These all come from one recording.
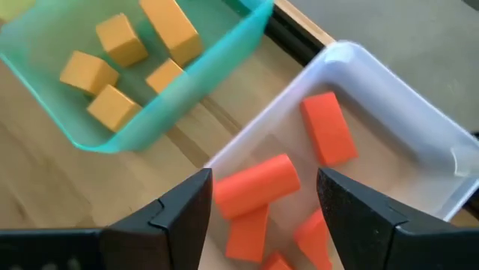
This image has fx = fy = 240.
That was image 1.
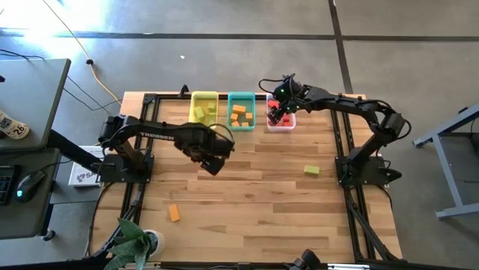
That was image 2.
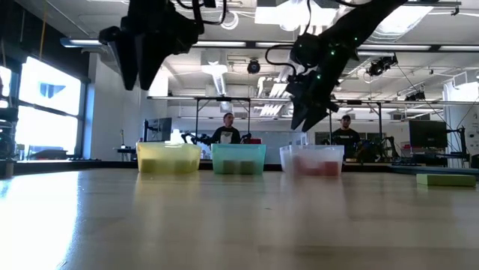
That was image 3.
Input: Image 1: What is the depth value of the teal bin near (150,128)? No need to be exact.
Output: The distance from the camera to the teal bin near (150,128) is 193 mm.
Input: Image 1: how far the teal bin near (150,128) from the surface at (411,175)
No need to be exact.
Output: As the crow flies, the teal bin near (150,128) to the surface at (411,175) is 228 mm.
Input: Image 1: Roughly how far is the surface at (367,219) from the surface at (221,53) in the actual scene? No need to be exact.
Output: Taking depth into account, the surface at (367,219) and the surface at (221,53) are 155 mm apart.
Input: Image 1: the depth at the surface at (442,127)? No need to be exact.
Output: By my estimate, the surface at (442,127) is 164 mm from the camera.
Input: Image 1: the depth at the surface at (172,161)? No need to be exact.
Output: Relative to the camera, the surface at (172,161) sits at a depth of 224 mm.
